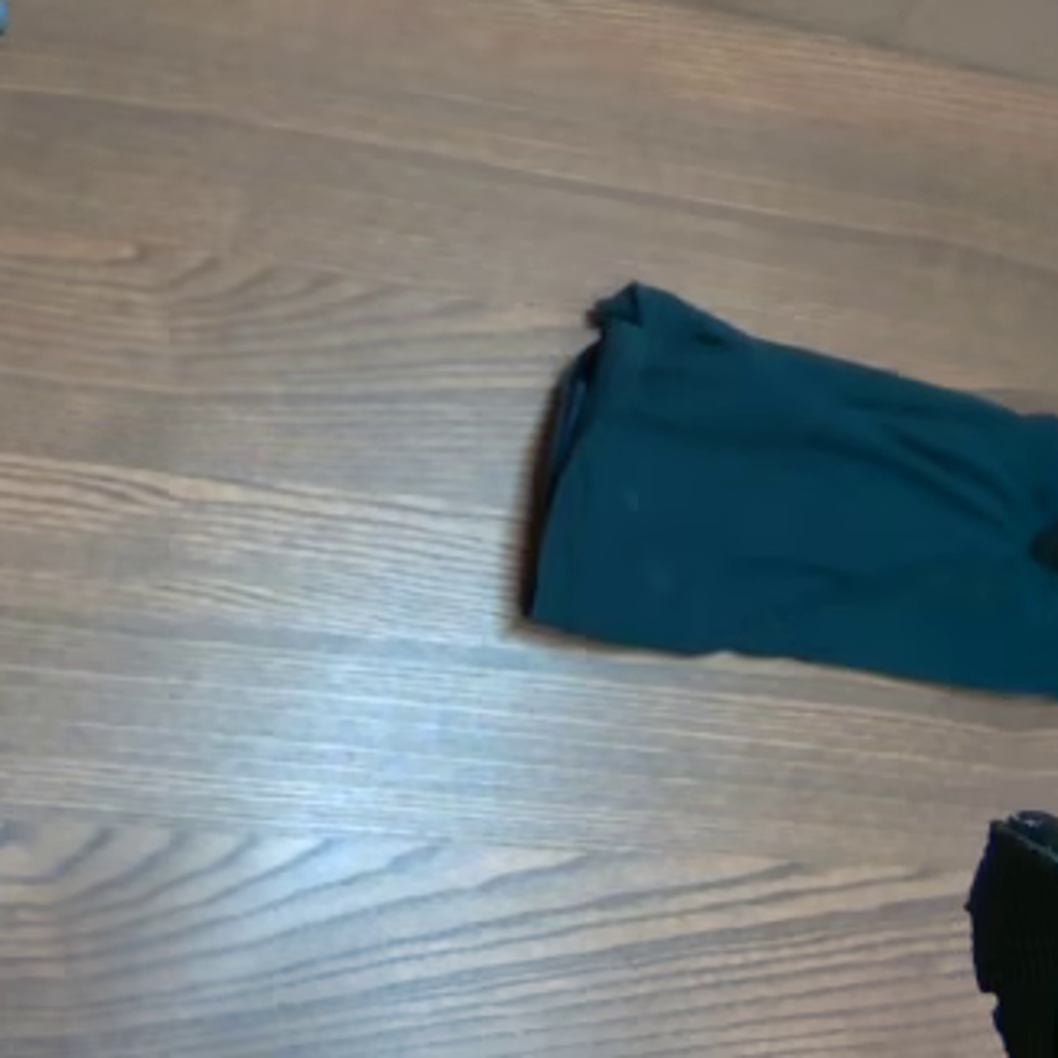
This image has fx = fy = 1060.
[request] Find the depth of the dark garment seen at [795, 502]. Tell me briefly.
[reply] It's about 56.5 cm away.
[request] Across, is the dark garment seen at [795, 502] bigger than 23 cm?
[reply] No.
